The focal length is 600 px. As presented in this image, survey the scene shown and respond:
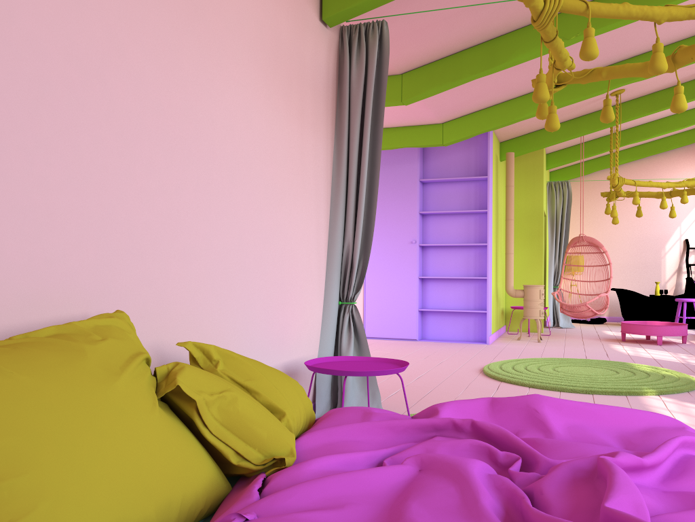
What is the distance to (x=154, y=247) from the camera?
2.45 metres

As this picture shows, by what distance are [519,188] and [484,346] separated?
345 centimetres

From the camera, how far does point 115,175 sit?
7.36ft

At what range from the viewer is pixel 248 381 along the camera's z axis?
2.29 m

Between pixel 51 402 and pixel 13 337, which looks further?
pixel 13 337

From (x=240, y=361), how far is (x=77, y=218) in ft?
2.60

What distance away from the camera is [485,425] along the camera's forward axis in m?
1.99

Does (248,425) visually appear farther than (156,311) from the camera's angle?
No

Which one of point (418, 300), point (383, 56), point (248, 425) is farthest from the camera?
point (418, 300)

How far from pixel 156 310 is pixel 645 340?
335 inches

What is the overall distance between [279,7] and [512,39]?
289 centimetres

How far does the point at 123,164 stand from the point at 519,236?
8.94 metres

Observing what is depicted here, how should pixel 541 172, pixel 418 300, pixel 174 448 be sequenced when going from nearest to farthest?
pixel 174 448 < pixel 418 300 < pixel 541 172

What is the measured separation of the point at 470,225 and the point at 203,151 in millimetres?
6417

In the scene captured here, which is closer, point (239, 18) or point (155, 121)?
point (155, 121)

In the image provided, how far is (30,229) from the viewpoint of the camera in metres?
1.89

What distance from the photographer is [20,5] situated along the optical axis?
6.08ft

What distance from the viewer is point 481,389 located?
199 inches

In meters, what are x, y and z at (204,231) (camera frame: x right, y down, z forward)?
(-0.66, -0.17, 2.79)

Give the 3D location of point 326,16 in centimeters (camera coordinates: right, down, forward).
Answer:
(-14, -167, 401)

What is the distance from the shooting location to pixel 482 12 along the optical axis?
506 cm

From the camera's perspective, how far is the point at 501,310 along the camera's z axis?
9.94 metres

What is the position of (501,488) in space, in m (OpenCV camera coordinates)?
(0.41, 0.58, 1.60)
